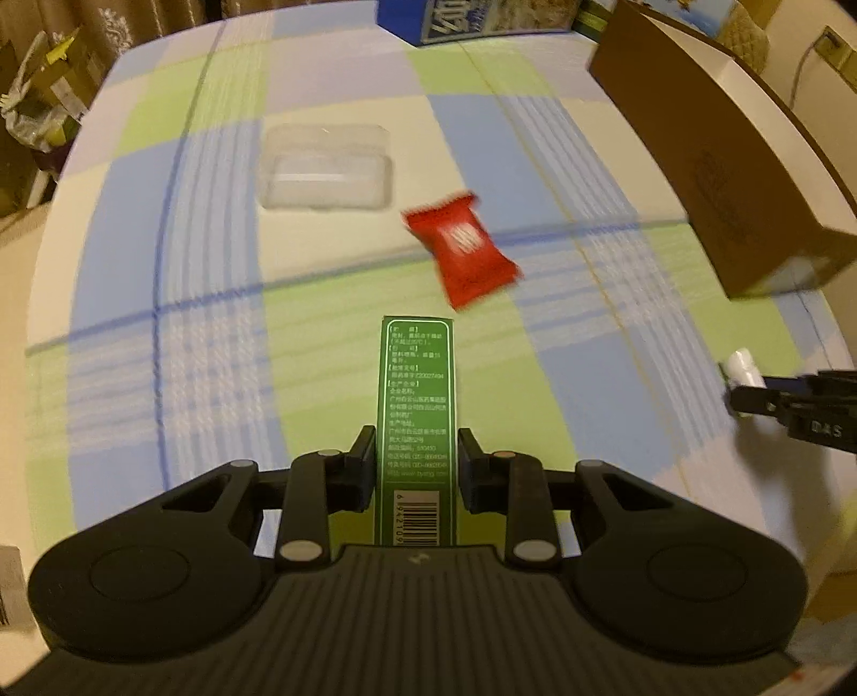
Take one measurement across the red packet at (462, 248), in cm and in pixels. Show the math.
Real size ≈ 6.3 cm
Edge pixels: (438, 203), (488, 294)
Size in pixels = √((488 - 438)² + (294 - 203)²) = 104 px
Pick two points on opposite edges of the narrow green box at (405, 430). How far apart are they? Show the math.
Real size ≈ 2.6 cm
Edge pixels: (377, 430), (455, 432)
Size in pixels = √((455 - 377)² + (432 - 430)²) = 78 px
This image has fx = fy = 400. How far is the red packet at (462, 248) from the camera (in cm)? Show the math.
Depth = focal length × real size / size in pixels = 400 × 6.3 / 104 = 24.2 cm
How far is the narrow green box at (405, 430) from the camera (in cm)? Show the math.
Depth = focal length × real size / size in pixels = 400 × 2.6 / 78 = 13.3 cm
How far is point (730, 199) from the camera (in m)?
0.246
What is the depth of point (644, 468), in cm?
20.5
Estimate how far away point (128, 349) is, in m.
0.196
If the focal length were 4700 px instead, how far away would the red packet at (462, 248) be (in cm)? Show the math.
Depth = focal length × real size / size in pixels = 4700 × 6.3 / 104 = 284.7 cm
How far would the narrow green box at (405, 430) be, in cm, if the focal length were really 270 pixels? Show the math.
Depth = focal length × real size / size in pixels = 270 × 2.6 / 78 = 9.0 cm
